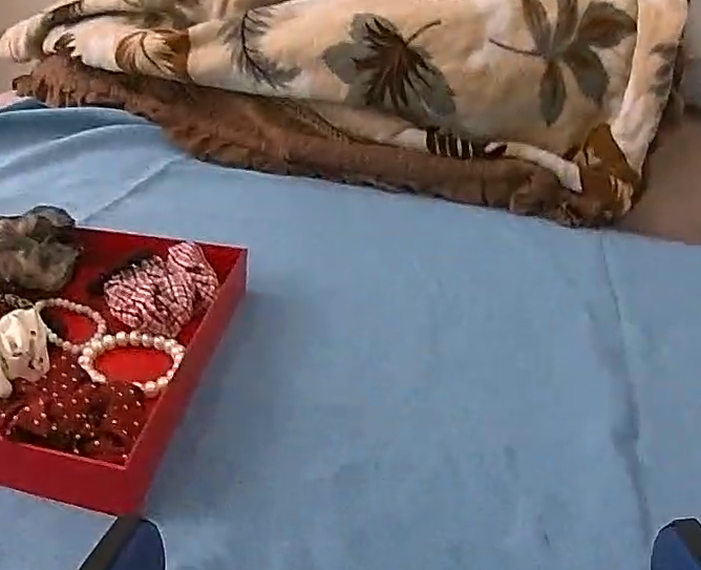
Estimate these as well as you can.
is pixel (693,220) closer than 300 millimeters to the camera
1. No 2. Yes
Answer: 1.
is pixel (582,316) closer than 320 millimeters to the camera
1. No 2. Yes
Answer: 1.
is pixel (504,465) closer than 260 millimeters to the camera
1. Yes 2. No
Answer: 2.
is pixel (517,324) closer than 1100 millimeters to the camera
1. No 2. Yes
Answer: 2.
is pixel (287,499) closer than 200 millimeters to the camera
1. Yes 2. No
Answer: 2.
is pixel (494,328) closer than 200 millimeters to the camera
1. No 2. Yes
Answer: 1.
